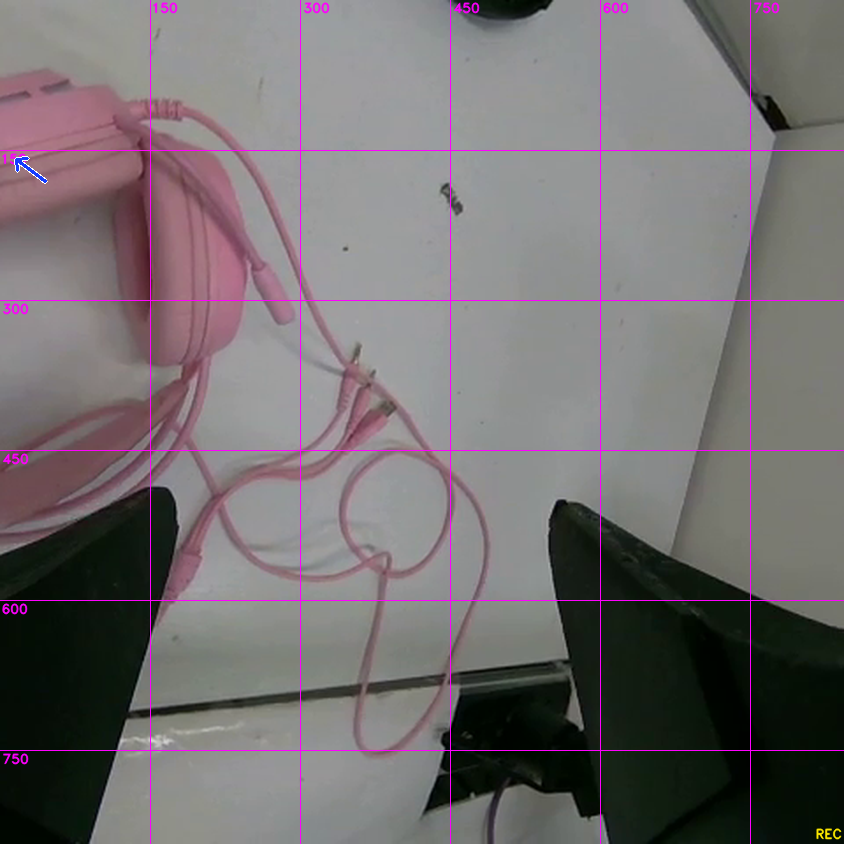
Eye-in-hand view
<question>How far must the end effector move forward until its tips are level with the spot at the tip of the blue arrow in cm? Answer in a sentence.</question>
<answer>The along-axis distance from the fingertips to the spot at the tip of the blue arrow works out to 14.1 centimeters.</answer>
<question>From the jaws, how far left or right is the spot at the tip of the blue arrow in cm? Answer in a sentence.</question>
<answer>The arm's lateral step to align the jaws with the spot at the tip of the blue arrow is 12.5 centimeters left.</answer>
